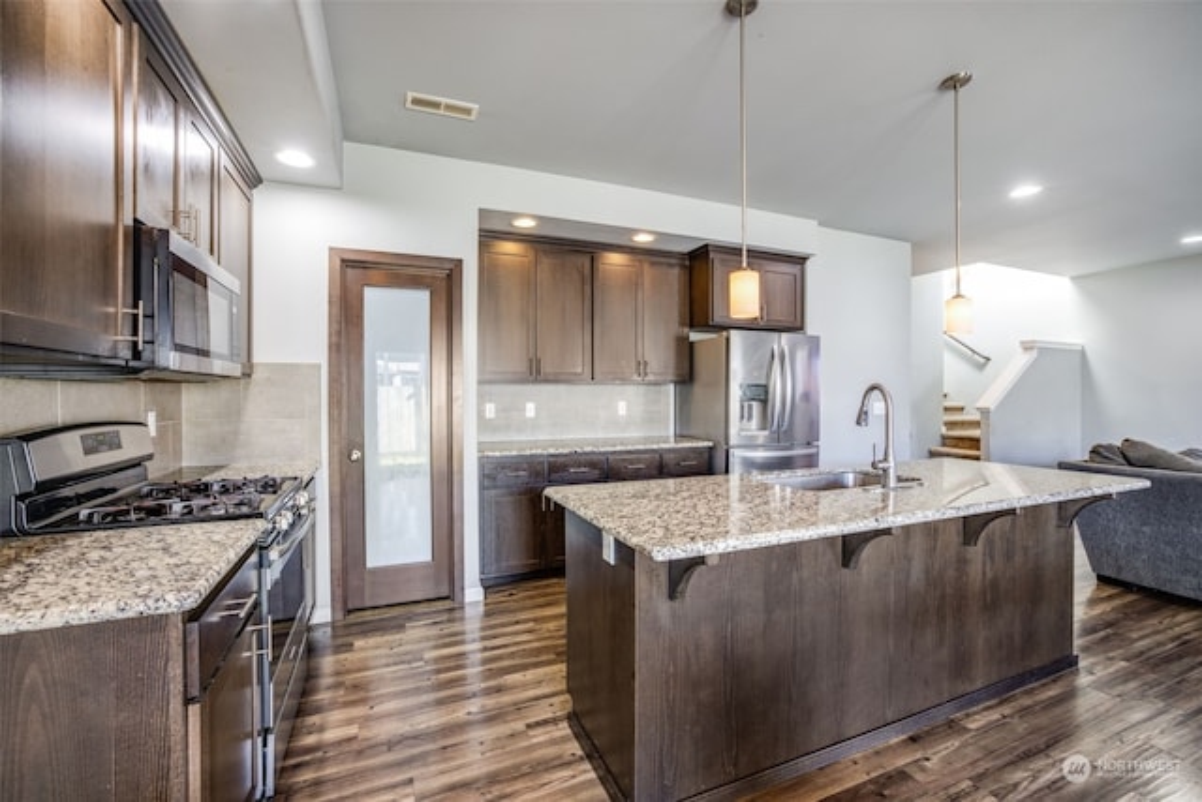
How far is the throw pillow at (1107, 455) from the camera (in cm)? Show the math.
Edges: (1087, 458), (1128, 462)
Physical size ≈ 26.7 cm
Size in the image = √((1128 - 1087)² + (462 - 458)²) = 41 px
Focal length ≈ 550 px
Distance = focal length · physical size / size in the image = 550 · 26.7 / 41 = 358.2 cm
